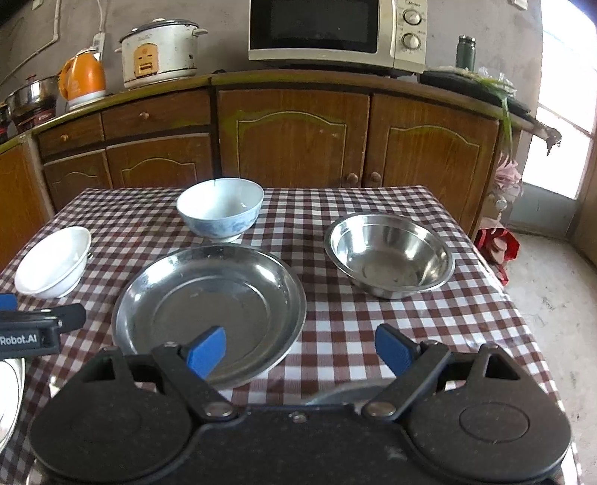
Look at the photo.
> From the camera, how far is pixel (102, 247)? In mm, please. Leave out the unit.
387
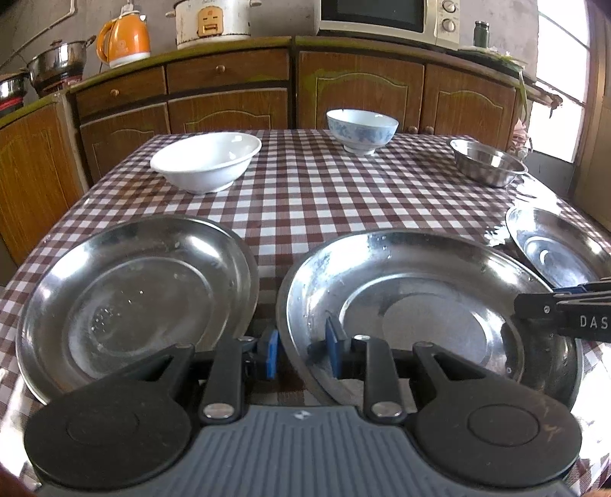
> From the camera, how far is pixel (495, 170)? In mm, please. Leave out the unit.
380
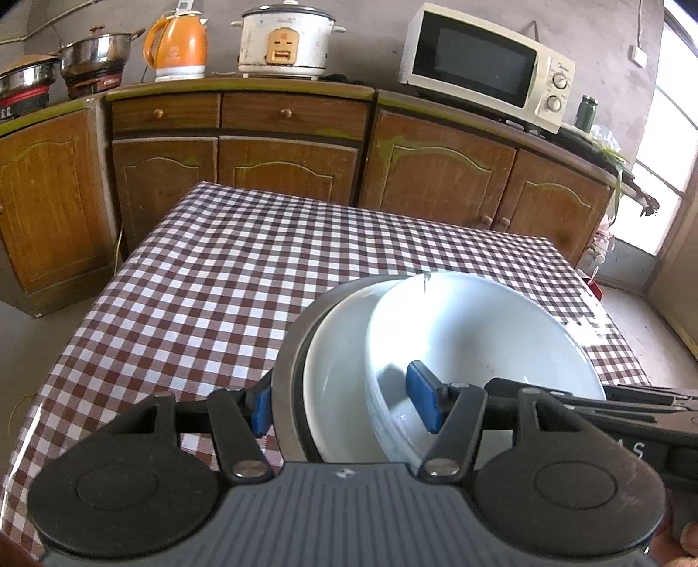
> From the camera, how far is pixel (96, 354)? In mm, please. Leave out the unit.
277
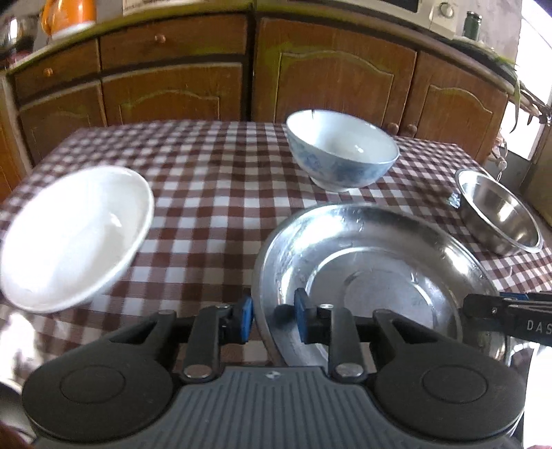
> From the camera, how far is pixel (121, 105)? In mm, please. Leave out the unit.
502
